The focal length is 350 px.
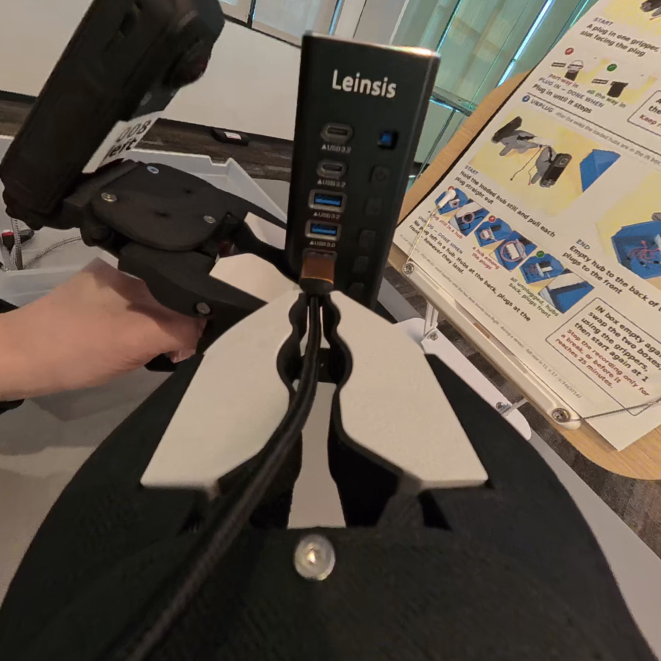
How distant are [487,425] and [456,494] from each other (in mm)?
19

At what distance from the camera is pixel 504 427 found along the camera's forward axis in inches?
3.04

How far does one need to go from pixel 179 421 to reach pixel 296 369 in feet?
0.134

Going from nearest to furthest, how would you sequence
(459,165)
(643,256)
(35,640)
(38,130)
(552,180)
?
(35,640) → (38,130) → (643,256) → (552,180) → (459,165)

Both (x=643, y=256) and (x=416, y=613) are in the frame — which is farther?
(x=643, y=256)

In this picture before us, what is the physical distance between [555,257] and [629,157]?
94 millimetres

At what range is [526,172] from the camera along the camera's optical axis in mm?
331

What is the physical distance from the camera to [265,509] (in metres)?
0.274

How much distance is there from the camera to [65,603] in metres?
0.049

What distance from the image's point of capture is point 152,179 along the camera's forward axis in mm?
164

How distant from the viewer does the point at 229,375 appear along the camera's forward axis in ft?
0.289

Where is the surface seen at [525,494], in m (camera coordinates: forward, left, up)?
(0.065, -0.034, -0.029)

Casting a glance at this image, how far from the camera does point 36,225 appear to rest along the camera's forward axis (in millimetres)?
157

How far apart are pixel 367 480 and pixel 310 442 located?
29.2cm

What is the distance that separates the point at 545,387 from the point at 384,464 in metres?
0.302

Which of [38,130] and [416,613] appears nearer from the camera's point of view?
[416,613]

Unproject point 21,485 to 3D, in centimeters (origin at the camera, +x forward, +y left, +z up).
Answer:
(24.0, 21.5, -10.7)

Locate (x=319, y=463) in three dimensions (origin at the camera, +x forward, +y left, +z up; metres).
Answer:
(0.338, 0.012, -0.125)

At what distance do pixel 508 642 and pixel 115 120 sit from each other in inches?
6.72

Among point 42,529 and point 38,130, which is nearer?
point 42,529

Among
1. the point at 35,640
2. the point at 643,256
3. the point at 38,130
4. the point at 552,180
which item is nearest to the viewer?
the point at 35,640

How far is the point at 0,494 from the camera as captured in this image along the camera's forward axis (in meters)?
0.232

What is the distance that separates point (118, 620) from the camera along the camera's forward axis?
0.148 ft
